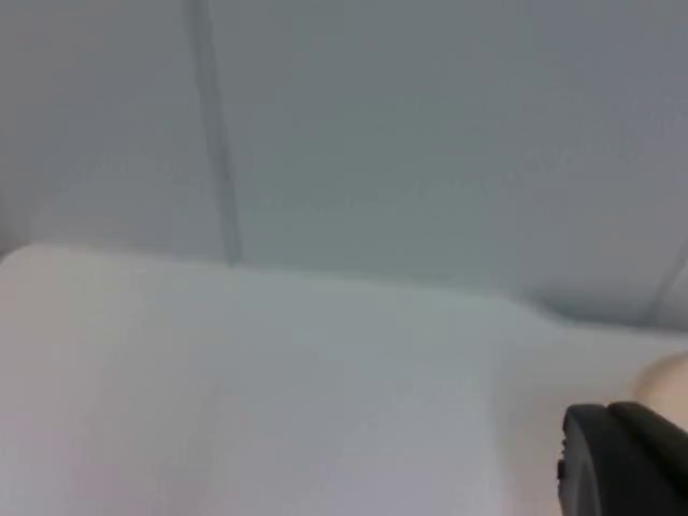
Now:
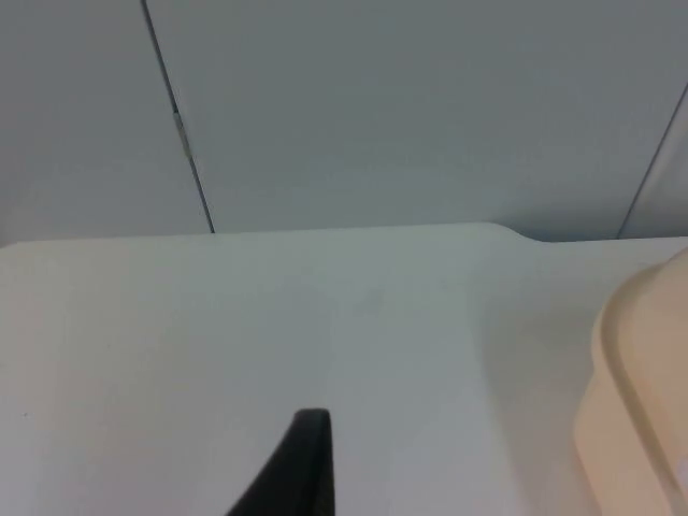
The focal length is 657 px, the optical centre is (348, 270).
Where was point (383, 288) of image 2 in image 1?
[402, 330]
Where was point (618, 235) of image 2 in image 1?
[644, 317]
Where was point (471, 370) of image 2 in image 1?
[481, 426]
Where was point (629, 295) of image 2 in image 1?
[659, 366]
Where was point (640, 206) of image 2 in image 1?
[669, 291]
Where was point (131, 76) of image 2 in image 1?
[193, 83]
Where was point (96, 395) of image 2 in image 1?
[99, 390]
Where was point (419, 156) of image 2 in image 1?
[458, 204]
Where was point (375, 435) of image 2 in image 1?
[375, 476]
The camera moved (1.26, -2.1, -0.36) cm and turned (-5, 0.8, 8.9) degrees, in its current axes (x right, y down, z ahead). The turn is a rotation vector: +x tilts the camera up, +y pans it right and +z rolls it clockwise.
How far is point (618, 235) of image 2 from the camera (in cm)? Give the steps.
Same point in image 1: (644, 317)
Lens distortion: small
Without the rotation = (644, 317) rotated by (5, -0.8, -8.9) degrees = (632, 214)
Disparity in y = 214 - 235 = -21 px
Pixels from centre = 214 - 270 = -56 px
Depth = (focal length · move down - pixels from centre · move ahead) / disparity = (657 · (-2.1) - (-56) · (-0.36)) / (-21) = (-1379.7 - 20.16) / (-21) = -1399.86 / (-21) = 66.7 cm
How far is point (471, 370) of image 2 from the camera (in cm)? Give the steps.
Same point in image 1: (481, 426)
Lens distortion: small
Without the rotation = (481, 426) rotated by (5, -0.8, -8.9) degrees = (487, 345)
Disparity in y = 345 - 370 = -25 px
Pixels from centre = 345 - 270 = 75 px
Depth = (focal length · move down - pixels from centre · move ahead) / disparity = (657 · (-2.1) - 75 · (-0.36)) / (-25) = (-1379.7 - (-27)) / (-25) = -1352.7 / (-25) = 54.1 cm
